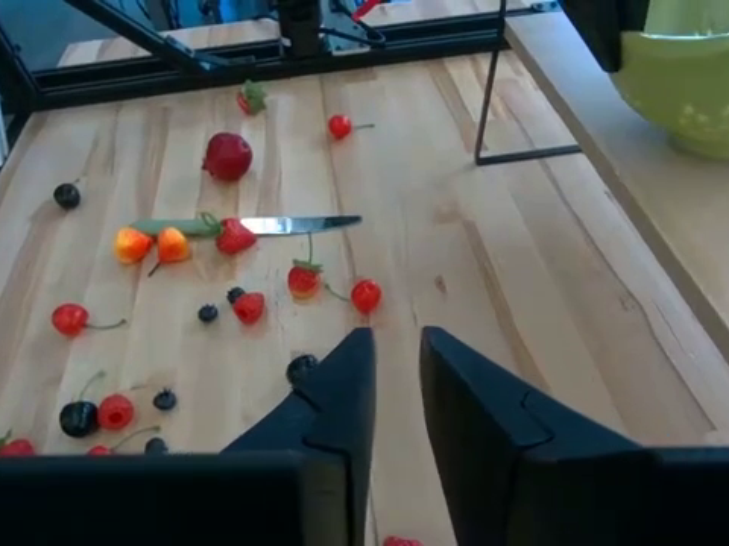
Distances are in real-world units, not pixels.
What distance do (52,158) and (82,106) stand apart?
4.26 inches

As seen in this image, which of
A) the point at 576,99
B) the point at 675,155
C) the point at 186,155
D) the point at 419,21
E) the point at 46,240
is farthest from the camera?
the point at 419,21

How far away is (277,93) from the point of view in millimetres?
616

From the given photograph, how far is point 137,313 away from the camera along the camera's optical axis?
40.9 cm

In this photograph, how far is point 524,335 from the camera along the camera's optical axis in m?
0.38

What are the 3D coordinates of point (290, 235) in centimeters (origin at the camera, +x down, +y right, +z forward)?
(-3.4, -6.8, 45.6)

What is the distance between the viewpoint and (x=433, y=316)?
1.285 feet

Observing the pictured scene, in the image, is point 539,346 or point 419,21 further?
point 419,21

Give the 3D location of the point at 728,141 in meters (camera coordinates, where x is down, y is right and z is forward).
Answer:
(-0.063, 0.175, 0.236)

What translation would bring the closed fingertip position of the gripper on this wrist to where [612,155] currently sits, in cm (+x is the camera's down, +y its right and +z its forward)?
(-8.5, 13.2, 17.2)

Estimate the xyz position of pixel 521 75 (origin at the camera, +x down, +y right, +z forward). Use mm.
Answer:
(-246, 195, 611)

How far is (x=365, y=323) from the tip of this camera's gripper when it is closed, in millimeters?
283

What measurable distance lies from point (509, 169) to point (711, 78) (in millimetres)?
290

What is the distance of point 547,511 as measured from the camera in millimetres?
55

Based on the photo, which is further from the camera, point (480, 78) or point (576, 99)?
point (480, 78)

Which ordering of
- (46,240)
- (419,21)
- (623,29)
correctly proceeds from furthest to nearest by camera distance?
(419,21)
(46,240)
(623,29)

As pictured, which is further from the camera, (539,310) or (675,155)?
(539,310)

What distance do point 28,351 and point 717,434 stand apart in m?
0.51

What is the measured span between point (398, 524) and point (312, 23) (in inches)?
22.15

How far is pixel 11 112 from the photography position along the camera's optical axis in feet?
1.99

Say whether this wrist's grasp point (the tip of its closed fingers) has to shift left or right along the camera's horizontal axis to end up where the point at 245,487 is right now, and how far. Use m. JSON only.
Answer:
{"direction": "left", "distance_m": 0.018}

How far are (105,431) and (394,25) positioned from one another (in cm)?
60.7

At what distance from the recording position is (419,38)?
655 millimetres

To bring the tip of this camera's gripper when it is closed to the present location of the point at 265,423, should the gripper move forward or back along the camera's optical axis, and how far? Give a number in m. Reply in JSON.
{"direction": "back", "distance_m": 0.044}

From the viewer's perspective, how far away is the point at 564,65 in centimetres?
34.4

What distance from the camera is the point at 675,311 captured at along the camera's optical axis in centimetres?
38.1

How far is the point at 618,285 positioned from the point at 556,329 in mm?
72
